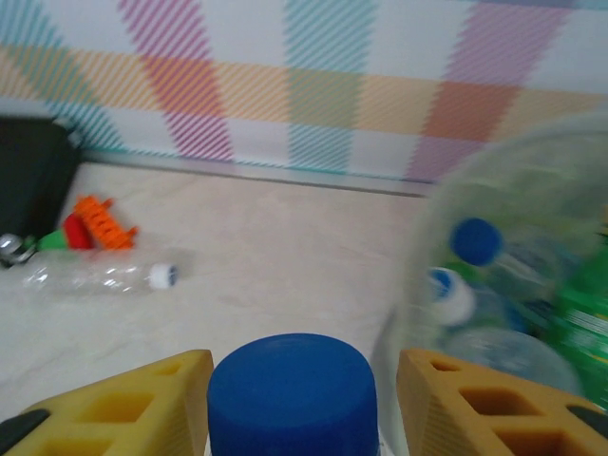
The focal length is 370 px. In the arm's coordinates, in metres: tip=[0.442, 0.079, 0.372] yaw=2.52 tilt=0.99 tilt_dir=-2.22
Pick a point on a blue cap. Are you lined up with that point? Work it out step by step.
Blue cap: pixel (294, 394)
Spot straight below the gripper: (305, 370)
Gap right in the picture ≈ -0.003 m
Gap up in the picture ≈ -0.010 m
Picture right, in the arm's axes = (cos(yaw), sin(yaw)) = (cos(2.52), sin(2.52)) = (-0.813, 0.582)
Picture up, in the arm's axes = (-sin(yaw), cos(yaw)) = (-0.582, -0.813)
Move = gap right × picture right + gap up × picture up = -0.003 × (-0.813, 0.582) + (-0.010) × (-0.582, -0.813) = (0.008, 0.006) m
New position = tip + move = (0.442, 0.079) + (0.008, 0.006) = (0.450, 0.085) m
Distance to move = √(0.008² + 0.006²) = 0.010 m
Lined up (within 0.02 m)? 0.010 < 0.02, so yes
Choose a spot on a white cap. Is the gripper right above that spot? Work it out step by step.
White cap: pixel (452, 304)
Spot straight below the gripper: (305, 370)
Gap right in the picture ≈ 0.094 m
Gap up in the picture ≈ 0.056 m
Picture right, in the arm's axes = (cos(yaw), sin(yaw)) = (cos(2.52), sin(2.52)) = (-0.813, 0.582)
Picture up, in the arm's axes = (-sin(yaw), cos(yaw)) = (-0.582, -0.813)
Move = gap right × picture right + gap up × picture up = 0.094 × (-0.813, 0.582) + 0.056 × (-0.582, -0.813) = (-0.109, 0.009) m
New position = tip + move = (0.442, 0.079) + (-0.109, 0.009) = (0.333, 0.088) m
Distance to move = √((-0.109)² + 0.009²) = 0.109 m
Lined up (within 0.02 m)? 0.109 ≥ 0.02, so no
